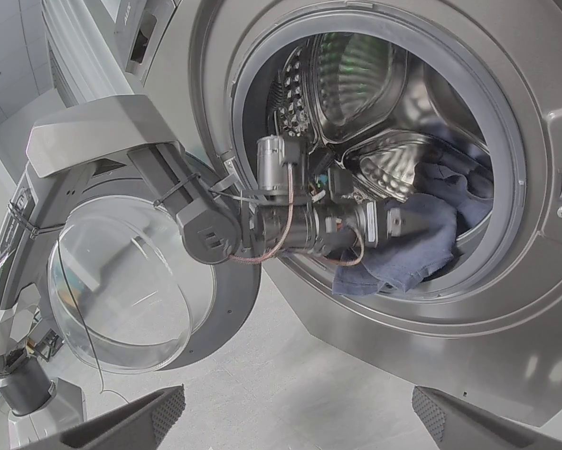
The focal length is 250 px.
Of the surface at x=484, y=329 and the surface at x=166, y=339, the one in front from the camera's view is the surface at x=484, y=329.
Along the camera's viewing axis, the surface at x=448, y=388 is 32.1 cm out.
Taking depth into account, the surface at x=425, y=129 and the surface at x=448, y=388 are 48.0 cm apart.
